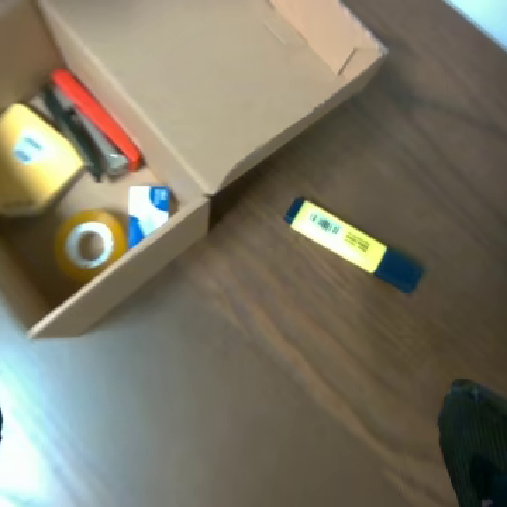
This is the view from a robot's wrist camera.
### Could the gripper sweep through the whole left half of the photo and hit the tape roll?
yes

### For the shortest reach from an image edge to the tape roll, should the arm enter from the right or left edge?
left

